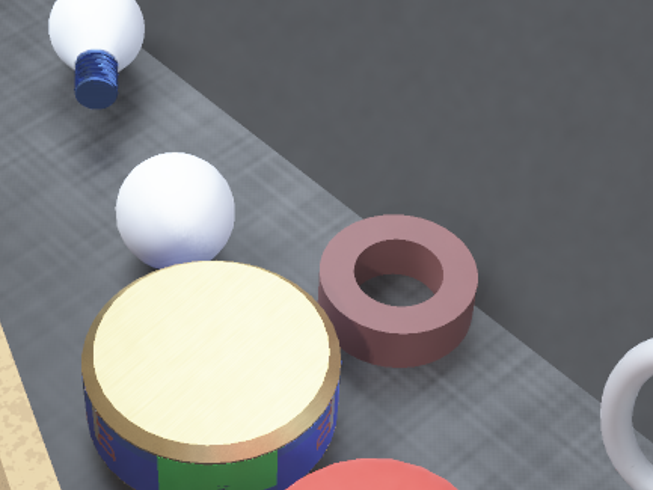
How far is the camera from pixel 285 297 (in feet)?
1.865

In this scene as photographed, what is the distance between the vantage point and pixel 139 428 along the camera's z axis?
0.530 metres

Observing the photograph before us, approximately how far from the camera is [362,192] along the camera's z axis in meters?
0.653

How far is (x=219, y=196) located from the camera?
23.59 inches

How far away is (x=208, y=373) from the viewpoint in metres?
0.545

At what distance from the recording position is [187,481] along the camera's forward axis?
0.535 meters

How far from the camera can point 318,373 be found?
21.54 inches
